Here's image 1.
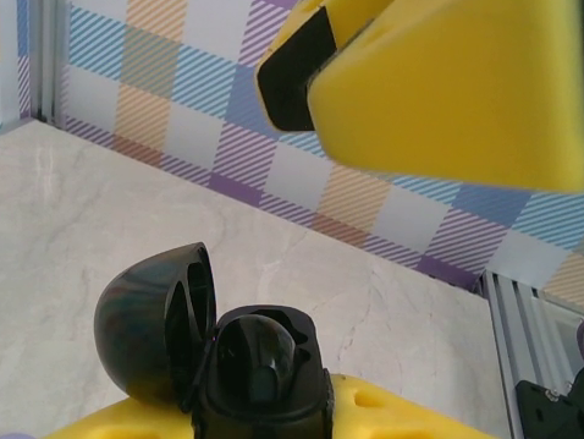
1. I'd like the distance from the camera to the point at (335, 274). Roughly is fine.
Somewhere near 24 inches.
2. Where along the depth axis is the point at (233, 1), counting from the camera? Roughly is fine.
25 inches or so.
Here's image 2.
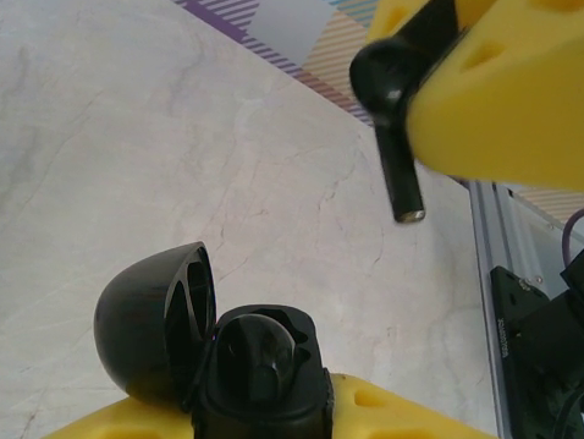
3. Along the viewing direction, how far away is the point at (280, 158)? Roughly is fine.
Close to 18 inches.
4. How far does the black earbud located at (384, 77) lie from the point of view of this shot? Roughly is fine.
Roughly 3 inches from the viewpoint.
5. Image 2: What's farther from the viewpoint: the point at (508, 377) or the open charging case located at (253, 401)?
The point at (508, 377) is further away.
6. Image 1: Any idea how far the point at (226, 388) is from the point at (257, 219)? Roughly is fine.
That's roughly 23 inches.
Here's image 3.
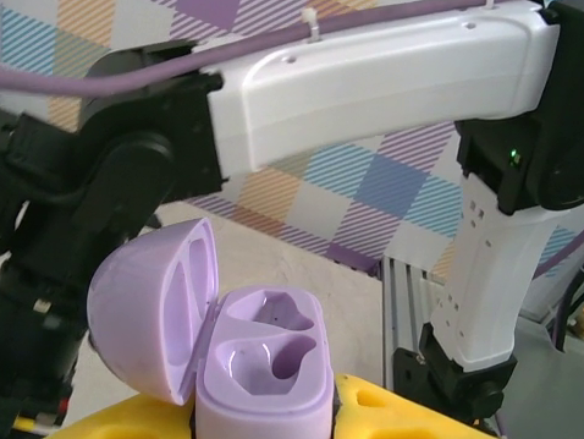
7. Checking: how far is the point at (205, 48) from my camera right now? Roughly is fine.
It's roughly 9 inches from the lens.
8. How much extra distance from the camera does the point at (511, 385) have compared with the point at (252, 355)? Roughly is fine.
The point at (511, 385) is farther by 24 inches.
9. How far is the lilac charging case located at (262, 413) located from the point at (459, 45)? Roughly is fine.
Roughly 9 inches in a straight line.
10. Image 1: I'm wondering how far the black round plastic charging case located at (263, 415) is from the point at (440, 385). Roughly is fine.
roughly 19 inches
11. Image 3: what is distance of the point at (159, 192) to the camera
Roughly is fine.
8 inches or so.
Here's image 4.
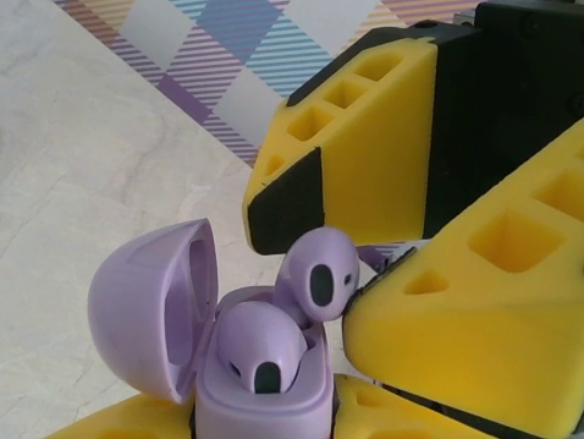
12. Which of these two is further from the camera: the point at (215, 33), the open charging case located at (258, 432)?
My answer is the point at (215, 33).
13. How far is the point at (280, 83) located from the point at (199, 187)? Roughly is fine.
The distance is about 8 inches.
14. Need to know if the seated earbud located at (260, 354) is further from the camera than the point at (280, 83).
Nope.
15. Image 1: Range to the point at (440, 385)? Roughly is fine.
20 inches, roughly.
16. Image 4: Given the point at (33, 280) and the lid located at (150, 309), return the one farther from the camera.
That's the point at (33, 280).
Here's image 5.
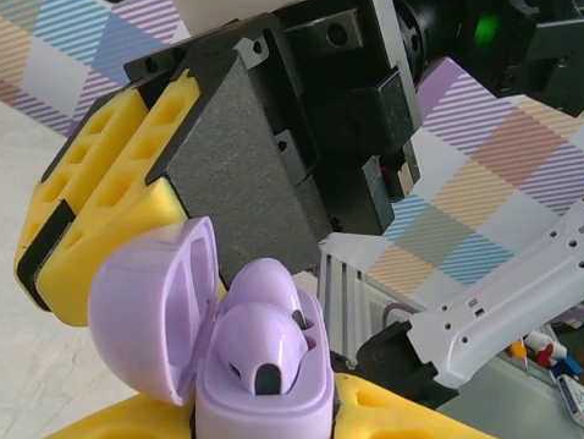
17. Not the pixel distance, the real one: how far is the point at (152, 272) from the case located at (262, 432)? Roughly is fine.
The distance is about 1 inch.
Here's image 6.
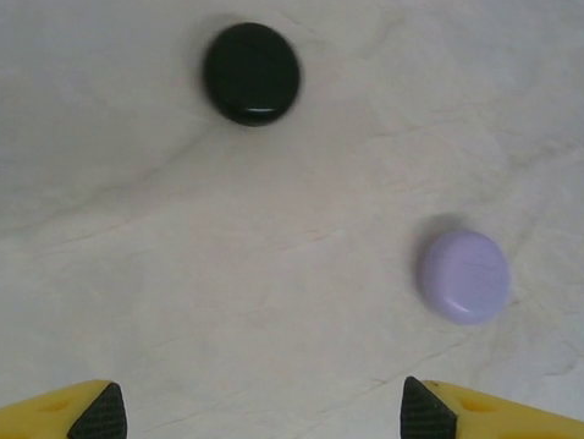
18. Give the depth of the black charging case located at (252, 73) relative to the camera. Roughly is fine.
It's about 9 inches away.
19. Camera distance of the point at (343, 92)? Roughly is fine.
The point at (343, 92) sits about 10 inches away.
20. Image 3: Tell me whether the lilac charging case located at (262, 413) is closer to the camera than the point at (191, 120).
Yep.
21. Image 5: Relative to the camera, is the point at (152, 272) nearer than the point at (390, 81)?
Yep.
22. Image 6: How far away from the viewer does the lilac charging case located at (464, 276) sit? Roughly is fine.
It's about 10 inches away.
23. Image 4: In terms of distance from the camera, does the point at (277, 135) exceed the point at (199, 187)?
Nope.
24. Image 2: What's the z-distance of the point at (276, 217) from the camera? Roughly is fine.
I'd say 15 inches.
